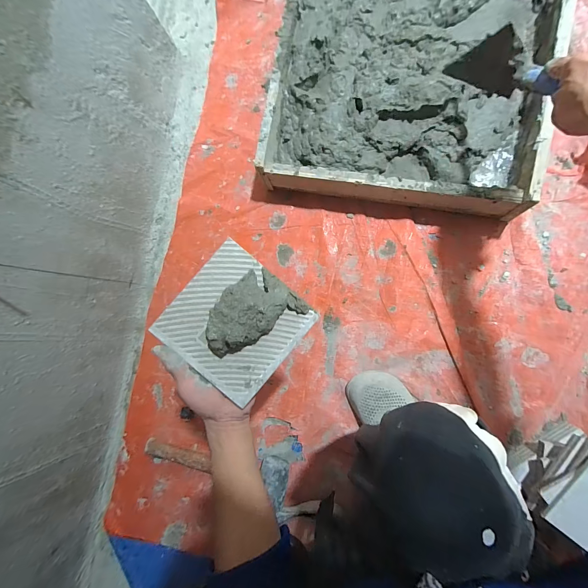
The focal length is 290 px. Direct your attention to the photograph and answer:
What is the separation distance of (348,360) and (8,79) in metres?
0.694

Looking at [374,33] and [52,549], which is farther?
[52,549]

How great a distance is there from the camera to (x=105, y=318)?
2.210ft

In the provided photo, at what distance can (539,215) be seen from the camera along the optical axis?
1.941 feet

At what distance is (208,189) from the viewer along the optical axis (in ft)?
2.360

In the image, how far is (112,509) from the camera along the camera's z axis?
0.783m

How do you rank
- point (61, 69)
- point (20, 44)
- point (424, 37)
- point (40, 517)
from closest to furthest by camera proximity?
point (20, 44) < point (61, 69) < point (424, 37) < point (40, 517)

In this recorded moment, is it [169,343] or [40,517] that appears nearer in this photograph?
[169,343]

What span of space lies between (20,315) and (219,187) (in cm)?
45.2

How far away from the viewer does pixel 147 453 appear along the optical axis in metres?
0.729

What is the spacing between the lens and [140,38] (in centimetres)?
59.6

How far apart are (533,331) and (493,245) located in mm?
195

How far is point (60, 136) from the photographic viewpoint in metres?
0.486

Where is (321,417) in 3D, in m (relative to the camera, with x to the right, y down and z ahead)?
(0.062, 0.276, 0.639)

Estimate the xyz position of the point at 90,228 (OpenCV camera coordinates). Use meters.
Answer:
(-0.383, -0.122, 0.579)

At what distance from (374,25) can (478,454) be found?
2.432 ft

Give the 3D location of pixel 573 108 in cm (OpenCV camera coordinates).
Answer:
(30.1, -19.8, 30.9)

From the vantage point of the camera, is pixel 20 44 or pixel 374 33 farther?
pixel 374 33

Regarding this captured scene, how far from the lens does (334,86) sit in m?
0.597

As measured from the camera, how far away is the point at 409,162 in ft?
2.013

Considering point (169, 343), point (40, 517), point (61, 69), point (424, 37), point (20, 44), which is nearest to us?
point (169, 343)

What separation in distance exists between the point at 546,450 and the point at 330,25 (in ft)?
3.045

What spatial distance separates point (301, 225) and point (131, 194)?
368 millimetres
